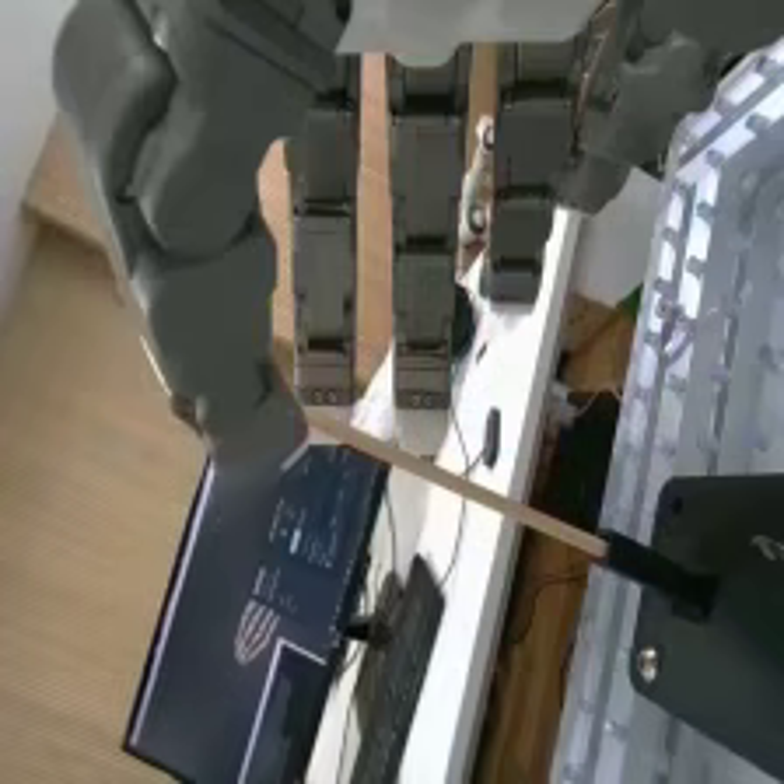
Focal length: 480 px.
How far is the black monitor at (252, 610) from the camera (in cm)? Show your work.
Real span ≈ 31.7 cm
Edge pixels: (169, 586), (340, 637)
Span in pixels = √((340 - 169)² + (637 - 586)²) = 178 px
Depth = focal length · real span / span in pixels = 480 · 31.7 / 178 = 85.5 cm
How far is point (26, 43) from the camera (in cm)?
198.0
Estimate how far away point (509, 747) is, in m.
1.615
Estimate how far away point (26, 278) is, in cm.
238.9
